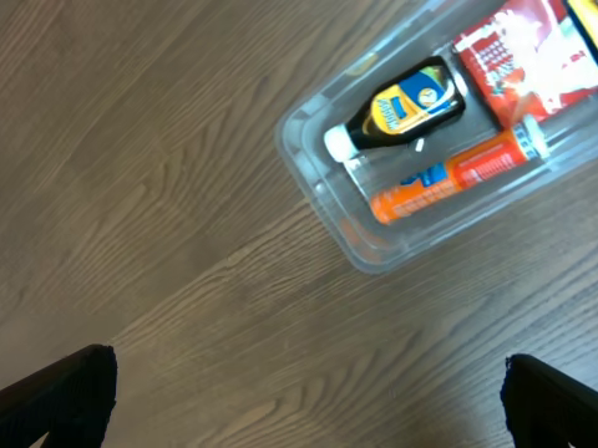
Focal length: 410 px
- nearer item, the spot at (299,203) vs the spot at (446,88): the spot at (446,88)
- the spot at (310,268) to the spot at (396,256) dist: 9 centimeters
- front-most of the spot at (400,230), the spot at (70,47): the spot at (400,230)
